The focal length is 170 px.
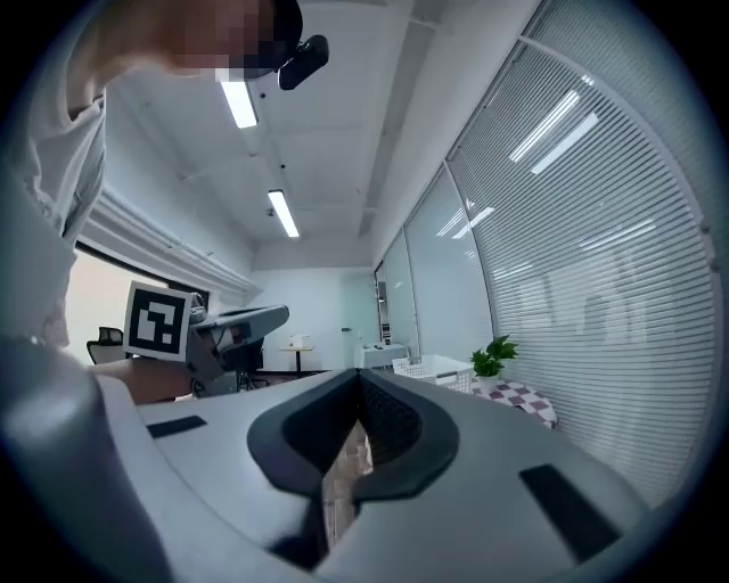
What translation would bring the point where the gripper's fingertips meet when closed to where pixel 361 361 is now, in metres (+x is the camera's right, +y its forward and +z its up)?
(-0.029, 2.115, -0.961)

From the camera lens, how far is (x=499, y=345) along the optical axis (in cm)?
71.9

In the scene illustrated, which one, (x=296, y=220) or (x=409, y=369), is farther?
(x=296, y=220)

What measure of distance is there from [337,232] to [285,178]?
2.080m

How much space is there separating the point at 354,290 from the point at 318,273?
3.221 feet

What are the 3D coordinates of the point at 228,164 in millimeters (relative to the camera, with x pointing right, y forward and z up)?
(-1963, 1773, 1771)

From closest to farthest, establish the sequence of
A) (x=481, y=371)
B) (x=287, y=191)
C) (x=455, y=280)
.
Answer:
(x=481, y=371) < (x=455, y=280) < (x=287, y=191)

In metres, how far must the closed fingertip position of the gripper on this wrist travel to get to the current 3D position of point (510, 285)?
1.085

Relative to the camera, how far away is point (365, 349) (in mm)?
2361

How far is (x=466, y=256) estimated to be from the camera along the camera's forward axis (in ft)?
3.819

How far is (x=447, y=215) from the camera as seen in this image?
4.393 ft

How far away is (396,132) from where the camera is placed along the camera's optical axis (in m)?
1.907

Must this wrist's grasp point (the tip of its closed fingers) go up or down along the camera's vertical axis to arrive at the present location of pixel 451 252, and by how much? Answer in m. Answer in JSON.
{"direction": "up", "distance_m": 0.344}

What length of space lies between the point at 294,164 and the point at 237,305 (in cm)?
323.8

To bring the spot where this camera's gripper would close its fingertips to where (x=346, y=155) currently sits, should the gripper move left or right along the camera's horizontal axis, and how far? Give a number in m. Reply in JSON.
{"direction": "left", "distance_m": 0.252}

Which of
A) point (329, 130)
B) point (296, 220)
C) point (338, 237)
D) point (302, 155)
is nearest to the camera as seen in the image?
point (329, 130)

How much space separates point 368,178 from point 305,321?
3203 mm

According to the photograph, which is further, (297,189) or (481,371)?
(297,189)

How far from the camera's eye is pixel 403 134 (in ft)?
6.087

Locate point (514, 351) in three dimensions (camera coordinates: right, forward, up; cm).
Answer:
(75.7, 67.5, -32.6)

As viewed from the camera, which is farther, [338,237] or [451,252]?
[338,237]

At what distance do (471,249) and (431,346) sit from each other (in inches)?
42.79

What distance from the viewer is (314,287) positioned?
4.004m

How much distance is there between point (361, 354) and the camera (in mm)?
2315

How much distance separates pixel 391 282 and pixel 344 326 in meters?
1.643

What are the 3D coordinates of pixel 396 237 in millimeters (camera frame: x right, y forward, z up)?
(500, 2551, 760)

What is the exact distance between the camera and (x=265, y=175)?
2018 mm
